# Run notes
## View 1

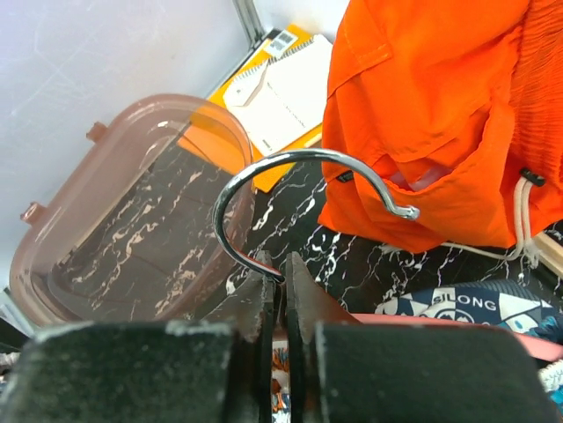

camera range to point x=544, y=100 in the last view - 252mm
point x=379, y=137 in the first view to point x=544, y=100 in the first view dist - 135mm
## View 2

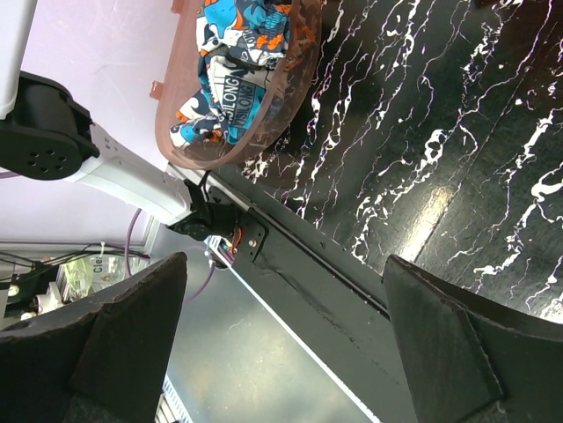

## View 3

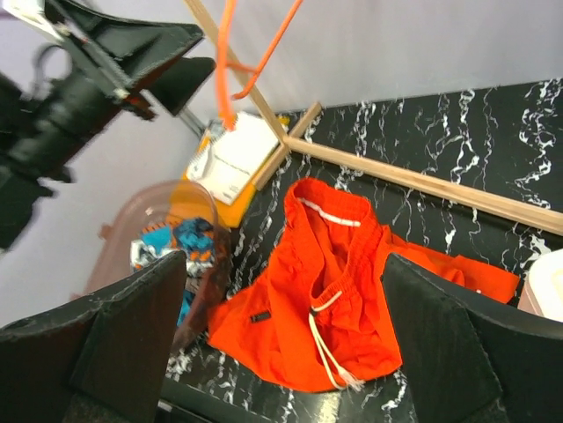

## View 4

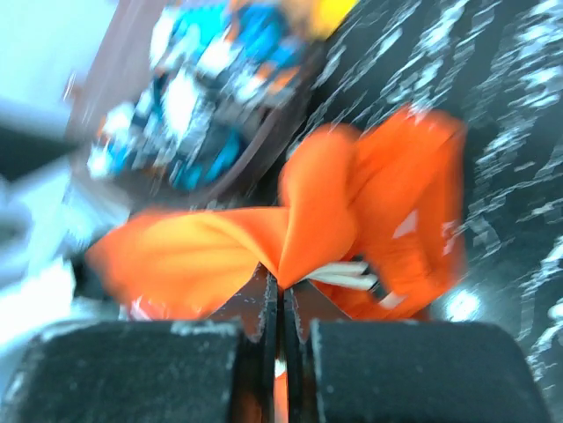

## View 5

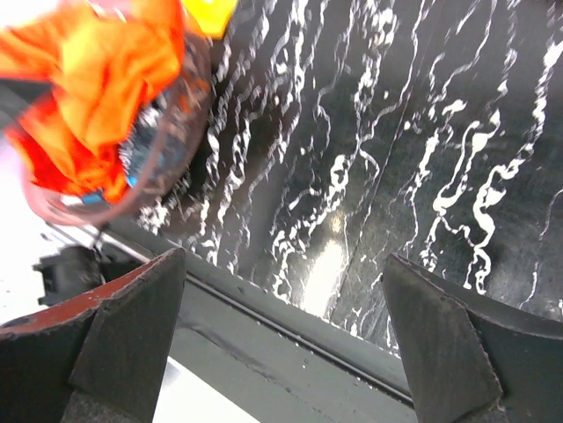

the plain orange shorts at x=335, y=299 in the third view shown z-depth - 547mm
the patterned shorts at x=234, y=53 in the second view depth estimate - 507mm
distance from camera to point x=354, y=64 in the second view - 527mm
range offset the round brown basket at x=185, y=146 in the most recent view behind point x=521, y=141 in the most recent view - 147mm
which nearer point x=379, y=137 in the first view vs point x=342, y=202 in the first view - Point x=379, y=137 in the first view
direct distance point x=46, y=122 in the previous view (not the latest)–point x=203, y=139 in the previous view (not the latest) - 346mm
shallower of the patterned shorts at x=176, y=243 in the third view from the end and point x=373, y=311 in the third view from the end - Point x=373, y=311 in the third view from the end
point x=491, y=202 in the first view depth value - 239mm
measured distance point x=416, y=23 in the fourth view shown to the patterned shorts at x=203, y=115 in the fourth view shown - 296mm
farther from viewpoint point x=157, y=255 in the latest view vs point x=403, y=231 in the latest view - Point x=157, y=255 in the latest view
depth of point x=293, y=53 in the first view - 704mm
